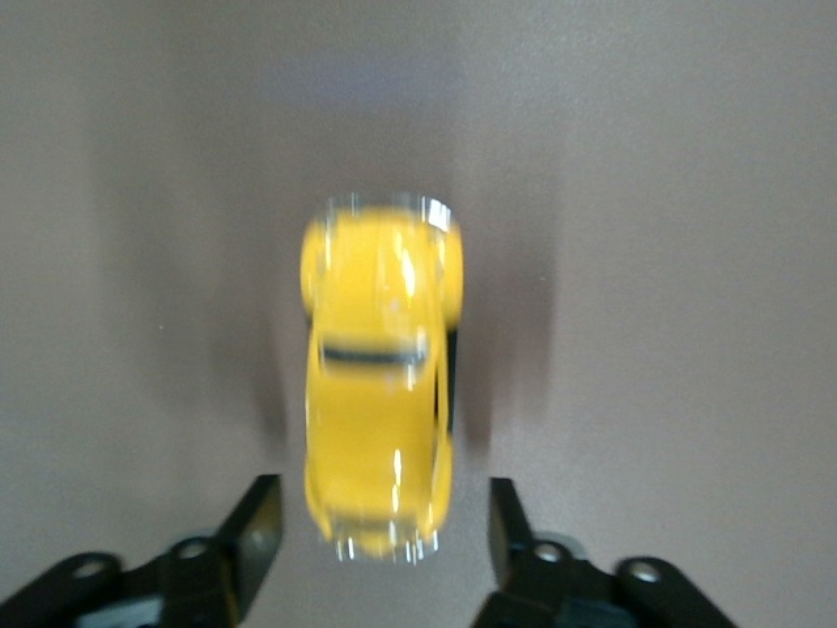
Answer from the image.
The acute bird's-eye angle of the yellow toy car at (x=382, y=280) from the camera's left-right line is 90°.
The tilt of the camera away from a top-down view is 10°.
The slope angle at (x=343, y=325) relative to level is 14°.
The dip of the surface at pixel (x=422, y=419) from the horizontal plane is 28°.
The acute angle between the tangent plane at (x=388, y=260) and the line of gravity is 74°.
